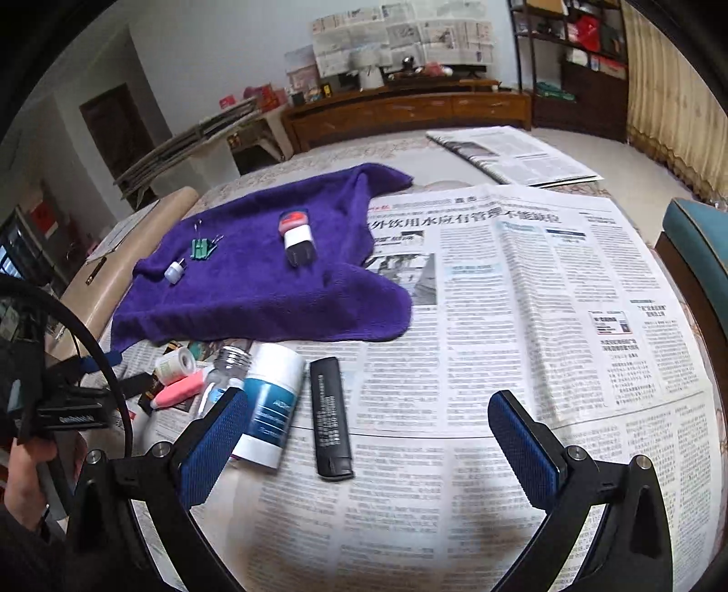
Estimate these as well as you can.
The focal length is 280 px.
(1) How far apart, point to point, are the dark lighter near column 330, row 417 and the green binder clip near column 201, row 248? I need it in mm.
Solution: roughly 303 mm
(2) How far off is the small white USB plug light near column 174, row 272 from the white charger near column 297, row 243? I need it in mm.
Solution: roughly 200 mm
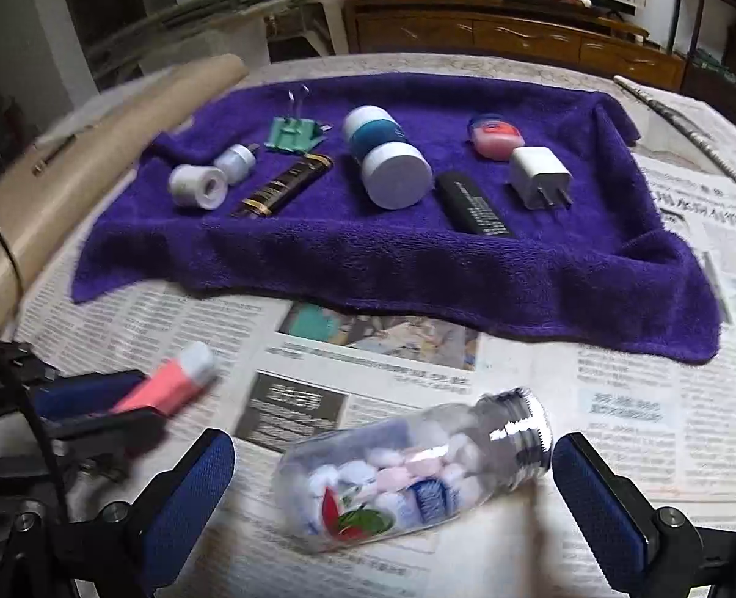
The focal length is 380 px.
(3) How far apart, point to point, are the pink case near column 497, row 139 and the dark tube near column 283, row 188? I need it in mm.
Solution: roughly 138 mm
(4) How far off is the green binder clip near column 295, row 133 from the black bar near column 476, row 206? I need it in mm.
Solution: roughly 156 mm
